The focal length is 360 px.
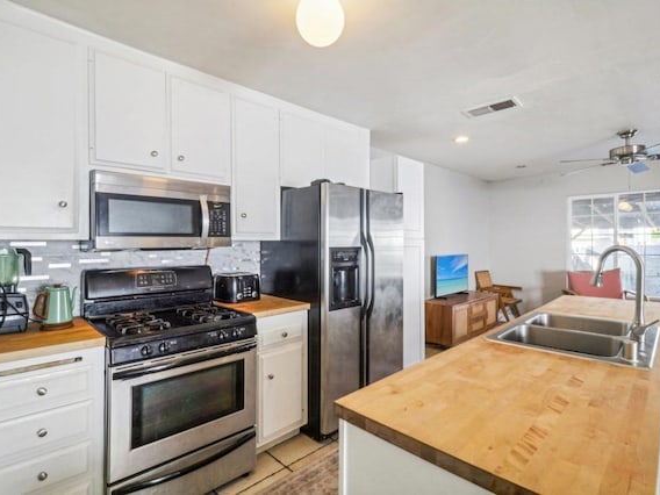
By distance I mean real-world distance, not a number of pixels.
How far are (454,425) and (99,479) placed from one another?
162 centimetres

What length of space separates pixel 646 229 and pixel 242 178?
5.85m

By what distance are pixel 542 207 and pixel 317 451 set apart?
18.3 feet

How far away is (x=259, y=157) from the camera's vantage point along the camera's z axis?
2.68 metres

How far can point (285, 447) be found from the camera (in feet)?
7.92

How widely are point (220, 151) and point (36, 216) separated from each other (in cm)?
109

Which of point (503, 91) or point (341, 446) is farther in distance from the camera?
point (503, 91)

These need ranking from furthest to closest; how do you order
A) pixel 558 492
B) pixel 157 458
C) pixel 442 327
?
1. pixel 442 327
2. pixel 157 458
3. pixel 558 492

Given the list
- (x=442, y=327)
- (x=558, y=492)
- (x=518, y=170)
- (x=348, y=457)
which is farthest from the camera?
(x=518, y=170)

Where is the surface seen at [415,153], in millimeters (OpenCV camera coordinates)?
(1098, -1204, 4664)

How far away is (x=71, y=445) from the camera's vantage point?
155 centimetres

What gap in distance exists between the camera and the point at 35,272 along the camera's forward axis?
1.99m

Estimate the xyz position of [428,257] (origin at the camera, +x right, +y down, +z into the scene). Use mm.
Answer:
(1387, 139, 5122)

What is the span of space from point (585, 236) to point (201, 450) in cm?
628

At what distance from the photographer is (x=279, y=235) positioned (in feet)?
9.10

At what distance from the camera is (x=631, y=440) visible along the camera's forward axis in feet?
2.75

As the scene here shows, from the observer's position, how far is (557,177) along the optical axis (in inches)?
232

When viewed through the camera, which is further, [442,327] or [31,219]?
[442,327]

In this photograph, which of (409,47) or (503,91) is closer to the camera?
(409,47)

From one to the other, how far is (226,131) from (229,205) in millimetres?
509

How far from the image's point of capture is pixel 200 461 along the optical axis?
1.88 metres

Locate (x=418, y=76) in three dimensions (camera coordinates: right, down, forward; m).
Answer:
(0.59, -1.14, 2.42)

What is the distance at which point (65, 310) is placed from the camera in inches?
71.7
